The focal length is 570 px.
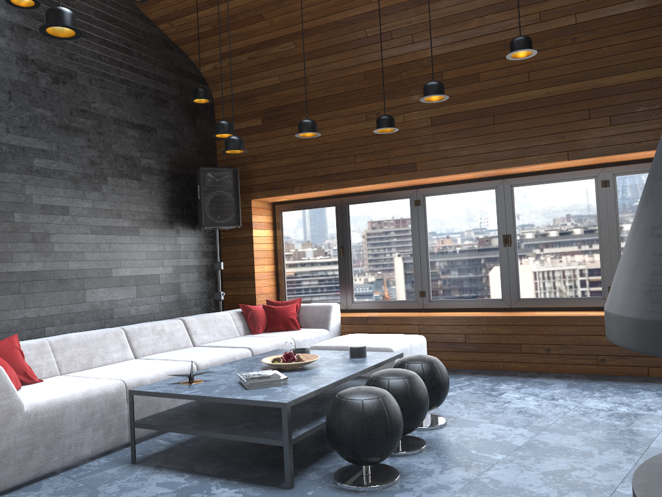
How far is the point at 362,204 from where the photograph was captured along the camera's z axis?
681 cm

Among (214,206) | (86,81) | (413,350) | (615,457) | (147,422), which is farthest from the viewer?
(214,206)

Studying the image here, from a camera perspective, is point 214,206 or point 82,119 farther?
point 214,206

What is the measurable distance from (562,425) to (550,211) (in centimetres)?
269

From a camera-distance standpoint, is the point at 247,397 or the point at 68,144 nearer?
the point at 247,397

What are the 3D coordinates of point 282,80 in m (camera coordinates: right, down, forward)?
(-0.57, -1.96, 6.75)

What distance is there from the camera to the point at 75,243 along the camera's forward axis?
5371mm

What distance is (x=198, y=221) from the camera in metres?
6.78

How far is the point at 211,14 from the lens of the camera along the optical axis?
20.3 ft

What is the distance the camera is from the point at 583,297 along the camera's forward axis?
18.5ft

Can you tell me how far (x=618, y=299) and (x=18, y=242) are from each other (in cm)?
478

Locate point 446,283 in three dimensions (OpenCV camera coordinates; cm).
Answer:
(127, 39, 631)

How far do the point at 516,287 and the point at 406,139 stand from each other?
6.30 ft

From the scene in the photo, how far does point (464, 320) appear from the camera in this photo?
5.74 meters

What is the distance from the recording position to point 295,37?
6.32 metres

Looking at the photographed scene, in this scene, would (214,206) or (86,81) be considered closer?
(86,81)

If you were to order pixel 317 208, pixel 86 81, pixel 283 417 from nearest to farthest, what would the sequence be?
pixel 283 417, pixel 86 81, pixel 317 208

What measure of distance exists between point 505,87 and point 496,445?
11.7 ft

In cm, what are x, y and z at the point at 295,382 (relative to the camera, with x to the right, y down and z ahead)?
(-21, 79, 338)

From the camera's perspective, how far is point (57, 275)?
519 centimetres

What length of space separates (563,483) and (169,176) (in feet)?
16.9

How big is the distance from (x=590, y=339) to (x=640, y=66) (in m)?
2.44

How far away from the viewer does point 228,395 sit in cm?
311
